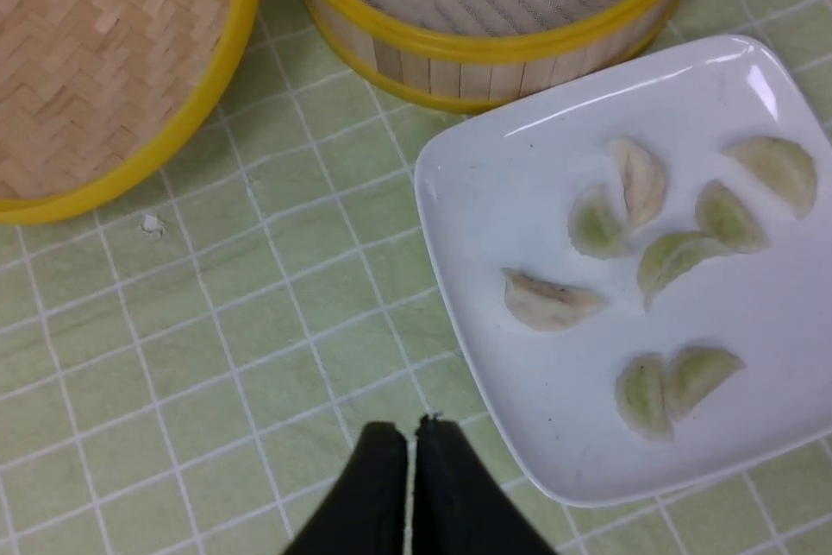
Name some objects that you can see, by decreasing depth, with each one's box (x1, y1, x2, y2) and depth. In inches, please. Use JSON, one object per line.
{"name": "dumpling", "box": [696, 180, 770, 254], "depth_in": 17.7}
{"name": "dumpling", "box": [568, 184, 629, 259], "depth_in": 17.5}
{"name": "dumpling", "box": [607, 137, 667, 230], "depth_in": 17.3}
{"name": "dumpling", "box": [722, 136, 817, 220], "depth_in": 17.2}
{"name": "dumpling", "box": [637, 231, 730, 310], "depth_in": 16.8}
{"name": "dumpling", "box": [664, 346, 745, 419], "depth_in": 16.7}
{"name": "dumpling", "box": [615, 353, 673, 441], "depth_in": 16.6}
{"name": "dumpling", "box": [504, 269, 606, 331], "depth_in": 16.6}

